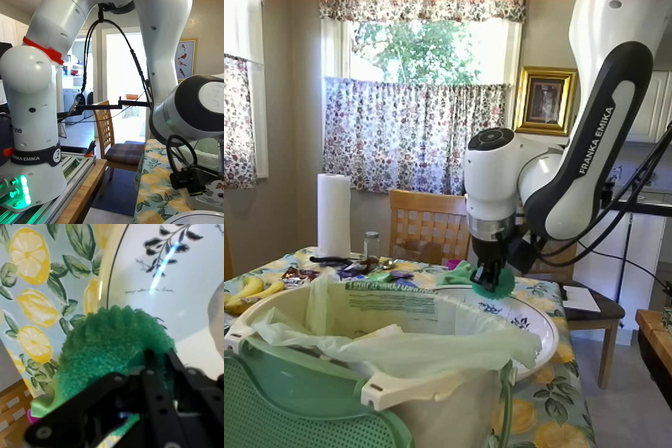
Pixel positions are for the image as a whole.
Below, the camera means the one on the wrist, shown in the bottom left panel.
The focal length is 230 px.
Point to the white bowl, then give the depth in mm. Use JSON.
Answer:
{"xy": [192, 302], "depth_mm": 228}

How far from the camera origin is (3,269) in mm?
367

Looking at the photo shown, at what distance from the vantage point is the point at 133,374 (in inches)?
5.37

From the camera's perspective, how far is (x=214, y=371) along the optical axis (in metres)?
0.249

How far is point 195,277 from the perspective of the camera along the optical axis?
21.5 cm

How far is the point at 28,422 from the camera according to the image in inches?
31.17

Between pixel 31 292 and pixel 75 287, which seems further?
pixel 31 292

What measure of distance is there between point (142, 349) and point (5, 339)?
370 millimetres

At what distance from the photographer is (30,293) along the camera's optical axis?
35.9 cm

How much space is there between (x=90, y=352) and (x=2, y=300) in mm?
318

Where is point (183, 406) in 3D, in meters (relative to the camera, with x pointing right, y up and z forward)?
(0.040, -0.040, 0.128)

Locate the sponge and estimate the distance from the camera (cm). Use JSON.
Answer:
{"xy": [101, 354], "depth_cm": 14.7}

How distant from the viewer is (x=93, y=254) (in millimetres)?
276

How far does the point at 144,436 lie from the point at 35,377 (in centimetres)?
40.9

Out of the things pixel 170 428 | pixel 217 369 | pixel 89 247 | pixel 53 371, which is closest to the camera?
pixel 170 428

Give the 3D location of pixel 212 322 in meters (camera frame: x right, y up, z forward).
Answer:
(0.102, 0.014, 0.228)

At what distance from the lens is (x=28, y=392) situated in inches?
31.62

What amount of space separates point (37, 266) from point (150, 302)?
7.30 inches

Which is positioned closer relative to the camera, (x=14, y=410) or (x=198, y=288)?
(x=198, y=288)
